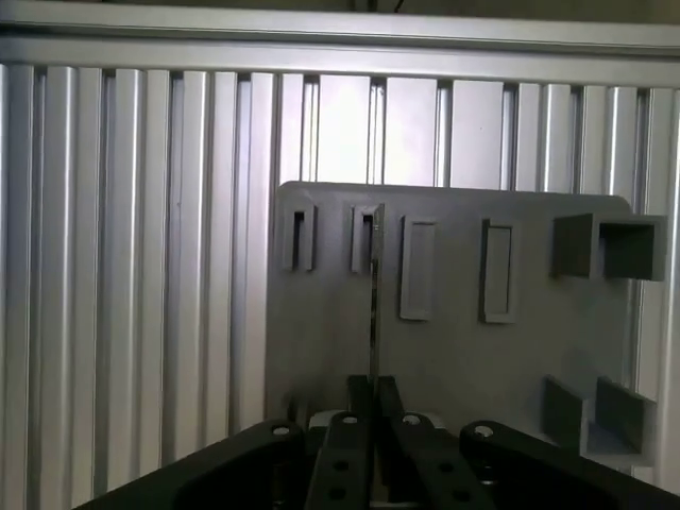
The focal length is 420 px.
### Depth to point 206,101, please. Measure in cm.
About 24.5 cm

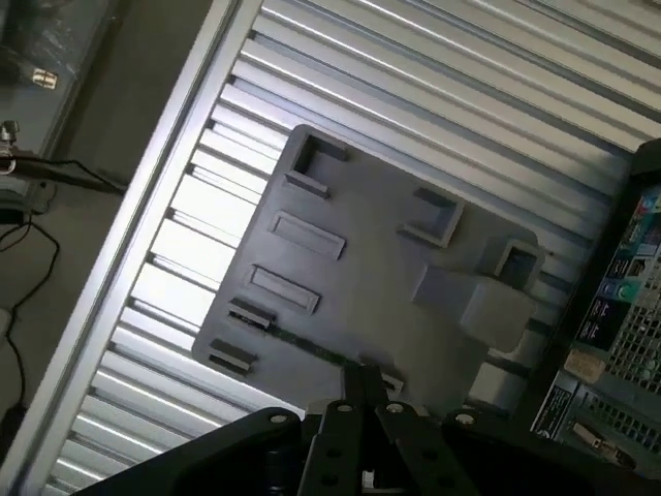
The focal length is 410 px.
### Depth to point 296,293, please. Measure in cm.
About 31.4 cm

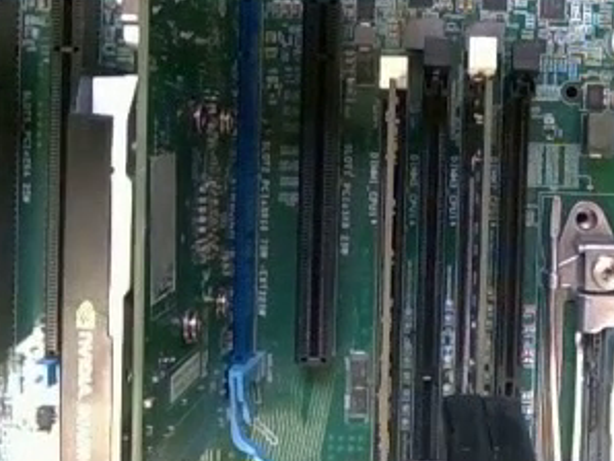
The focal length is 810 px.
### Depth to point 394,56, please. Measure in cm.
About 18.5 cm

